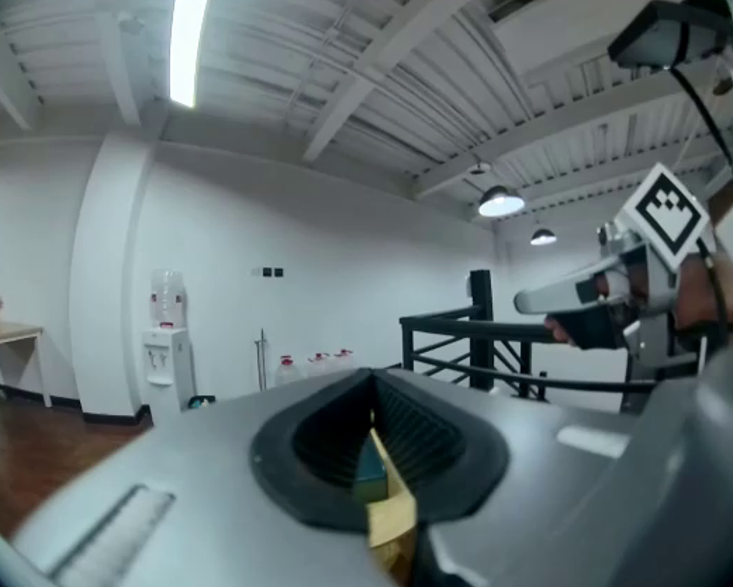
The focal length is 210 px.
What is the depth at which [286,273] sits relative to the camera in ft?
6.697

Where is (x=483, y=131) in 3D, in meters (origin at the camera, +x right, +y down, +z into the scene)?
(1.365, -1.850, 1.856)

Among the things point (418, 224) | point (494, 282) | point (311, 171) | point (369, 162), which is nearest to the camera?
point (311, 171)

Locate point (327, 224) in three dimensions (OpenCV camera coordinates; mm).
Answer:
(-448, -778, 2287)

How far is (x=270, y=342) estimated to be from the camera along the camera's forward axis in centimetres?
194.3

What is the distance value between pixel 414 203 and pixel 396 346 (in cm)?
221.3

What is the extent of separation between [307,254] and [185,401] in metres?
1.747

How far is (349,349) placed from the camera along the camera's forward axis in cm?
241.7

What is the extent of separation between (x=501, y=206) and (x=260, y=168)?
2.585m

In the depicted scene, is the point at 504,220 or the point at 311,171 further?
the point at 504,220

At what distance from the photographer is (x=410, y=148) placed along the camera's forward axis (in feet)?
7.397

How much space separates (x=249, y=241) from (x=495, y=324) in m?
2.049

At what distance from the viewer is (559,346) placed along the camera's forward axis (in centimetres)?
357.8

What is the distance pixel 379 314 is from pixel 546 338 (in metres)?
2.083

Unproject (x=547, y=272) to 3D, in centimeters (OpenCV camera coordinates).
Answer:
(445.5, -43.2, 424.5)

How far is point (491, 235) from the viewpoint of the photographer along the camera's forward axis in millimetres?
4850

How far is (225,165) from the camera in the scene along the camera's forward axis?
1.621m

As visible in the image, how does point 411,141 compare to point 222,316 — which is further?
point 411,141

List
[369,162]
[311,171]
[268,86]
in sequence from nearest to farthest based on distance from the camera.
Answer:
[268,86] → [311,171] → [369,162]

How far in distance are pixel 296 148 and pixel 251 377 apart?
7.984ft

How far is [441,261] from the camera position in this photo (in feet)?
11.456

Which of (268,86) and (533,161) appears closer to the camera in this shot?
(268,86)

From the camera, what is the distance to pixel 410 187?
303.4cm
